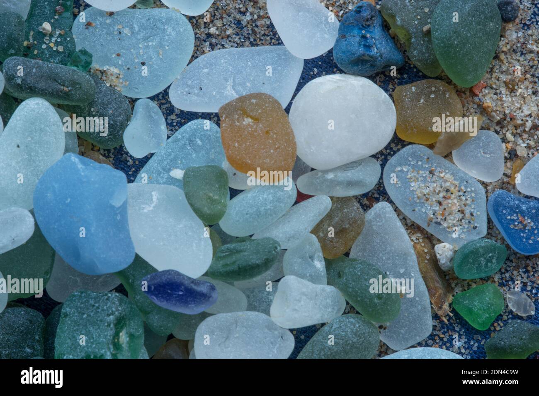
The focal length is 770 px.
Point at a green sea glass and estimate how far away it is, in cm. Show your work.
Pixel: (98, 327)
Edge pixels: (57, 327), (143, 326)
Span in pixels = sqrt((143 - 57)^2 + (327 - 326)^2) = 86 px
Real span ≈ 1.6 cm
Depth = focal length * real span / span in pixels = 770 * 1.6 / 86 = 14.3 cm
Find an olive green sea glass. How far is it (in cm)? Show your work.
Pixel: (361, 288)
Edge pixels: (326, 259), (394, 318)
Span in pixels = sqrt((394 - 326)^2 + (318 - 259)^2) = 90 px
Real span ≈ 1.7 cm
Depth = focal length * real span / span in pixels = 770 * 1.7 / 90 = 14.5 cm
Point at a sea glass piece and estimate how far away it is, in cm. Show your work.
Pixel: (396, 266)
Edge pixels: (375, 205), (416, 342)
Span in pixels = sqrt((416 - 375)^2 + (342 - 205)^2) = 143 px
Real span ≈ 2.9 cm
Depth = focal length * real span / span in pixels = 770 * 2.9 / 143 = 15.6 cm
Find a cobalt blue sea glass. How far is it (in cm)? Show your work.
Pixel: (179, 291)
Edge pixels: (143, 283), (217, 300)
Span in pixels = sqrt((217 - 143)^2 + (300 - 283)^2) = 76 px
Real span ≈ 1.4 cm
Depth = focal length * real span / span in pixels = 770 * 1.4 / 76 = 14.2 cm
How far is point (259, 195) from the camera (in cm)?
14.8
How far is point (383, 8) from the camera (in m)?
0.158
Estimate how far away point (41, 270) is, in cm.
14.6
